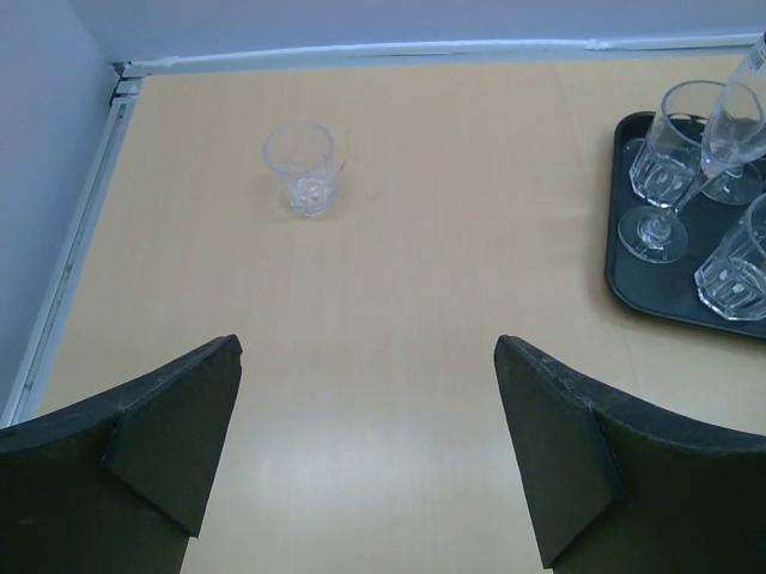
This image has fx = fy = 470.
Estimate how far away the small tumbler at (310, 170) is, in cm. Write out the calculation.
True size ≈ 8.9 cm
Edges: (286, 126), (330, 204)
Size in the image = √((330 − 286)² + (204 − 126)²) = 90 px
Depth = focal length × true size / size in the image = 470 × 8.9 / 90 = 46.5 cm
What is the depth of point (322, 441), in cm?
37.1
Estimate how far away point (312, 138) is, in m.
0.463
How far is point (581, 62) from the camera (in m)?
0.555
